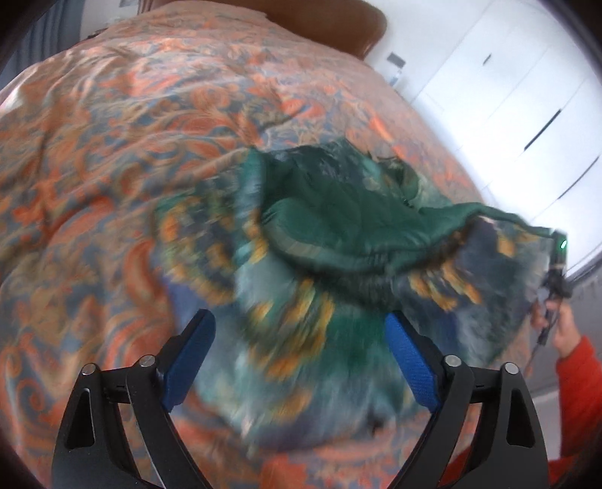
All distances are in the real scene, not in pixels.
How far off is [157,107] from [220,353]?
1.044 ft

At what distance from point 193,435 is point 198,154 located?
28.2 centimetres

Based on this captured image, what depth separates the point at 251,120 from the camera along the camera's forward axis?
0.999 feet

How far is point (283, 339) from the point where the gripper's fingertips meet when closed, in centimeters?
5.5

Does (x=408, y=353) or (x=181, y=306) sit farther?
(x=181, y=306)

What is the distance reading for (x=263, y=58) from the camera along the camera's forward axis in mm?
530

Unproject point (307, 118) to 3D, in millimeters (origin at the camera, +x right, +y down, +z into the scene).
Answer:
(16, -242, 375)

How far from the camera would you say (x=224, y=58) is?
1.414 feet

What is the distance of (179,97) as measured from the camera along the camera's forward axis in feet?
0.843

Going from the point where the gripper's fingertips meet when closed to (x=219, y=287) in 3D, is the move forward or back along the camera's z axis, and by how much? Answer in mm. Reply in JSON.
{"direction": "forward", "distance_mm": 48}

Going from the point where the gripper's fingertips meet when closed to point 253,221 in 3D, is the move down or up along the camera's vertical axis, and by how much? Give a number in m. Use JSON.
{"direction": "up", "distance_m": 0.060}

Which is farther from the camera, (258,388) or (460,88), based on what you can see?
(460,88)

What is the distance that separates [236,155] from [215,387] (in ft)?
0.805

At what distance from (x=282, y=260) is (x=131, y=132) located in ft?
0.810

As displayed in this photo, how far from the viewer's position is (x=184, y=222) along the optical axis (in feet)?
0.629

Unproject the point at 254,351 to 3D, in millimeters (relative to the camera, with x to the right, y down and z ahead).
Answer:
(-33, 77, 160)

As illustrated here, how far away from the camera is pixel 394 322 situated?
0.096 meters

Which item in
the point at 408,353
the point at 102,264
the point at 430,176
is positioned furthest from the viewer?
the point at 430,176

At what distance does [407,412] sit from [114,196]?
368 millimetres

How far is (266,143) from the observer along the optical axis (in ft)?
0.981

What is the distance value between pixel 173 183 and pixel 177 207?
0.031 meters

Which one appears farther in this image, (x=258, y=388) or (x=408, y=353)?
(x=258, y=388)

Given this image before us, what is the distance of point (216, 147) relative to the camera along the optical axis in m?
0.253

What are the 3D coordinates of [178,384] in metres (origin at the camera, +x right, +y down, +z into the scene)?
(-0.040, 0.045, 0.060)

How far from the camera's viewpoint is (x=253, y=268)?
0.615 ft

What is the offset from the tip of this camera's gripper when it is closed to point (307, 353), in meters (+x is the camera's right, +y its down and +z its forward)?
(0.007, 0.048, 0.043)

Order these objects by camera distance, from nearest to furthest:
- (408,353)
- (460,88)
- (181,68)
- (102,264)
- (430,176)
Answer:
(408,353) < (102,264) < (181,68) < (430,176) < (460,88)
